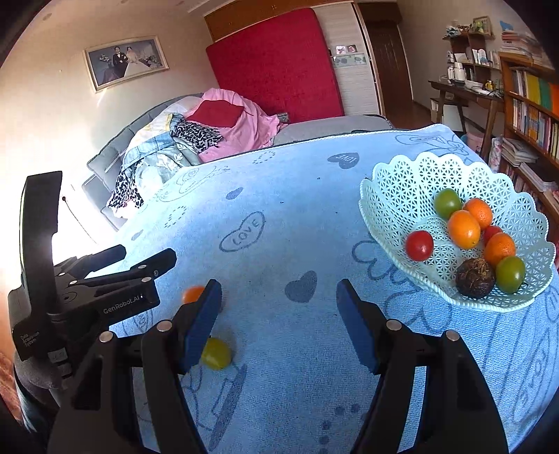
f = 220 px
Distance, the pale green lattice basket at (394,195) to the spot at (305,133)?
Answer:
around 1.72 m
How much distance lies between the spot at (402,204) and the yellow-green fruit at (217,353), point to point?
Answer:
around 0.24 m
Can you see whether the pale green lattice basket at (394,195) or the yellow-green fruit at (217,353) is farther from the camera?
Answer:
the pale green lattice basket
